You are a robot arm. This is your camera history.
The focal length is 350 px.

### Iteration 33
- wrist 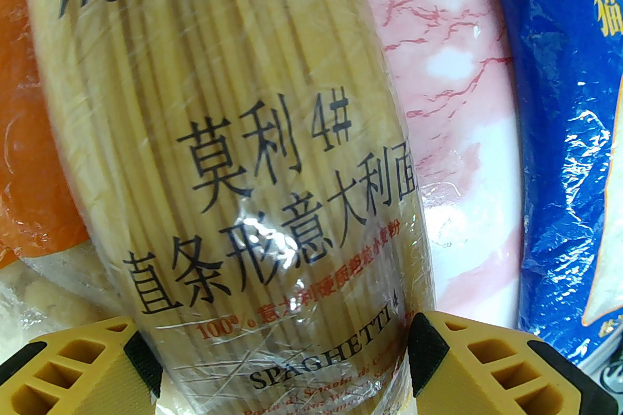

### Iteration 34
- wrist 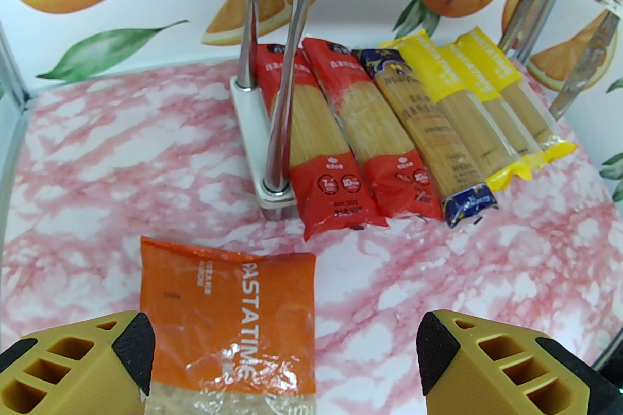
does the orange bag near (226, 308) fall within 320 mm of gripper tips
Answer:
yes
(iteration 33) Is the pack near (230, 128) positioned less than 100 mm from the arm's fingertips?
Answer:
yes
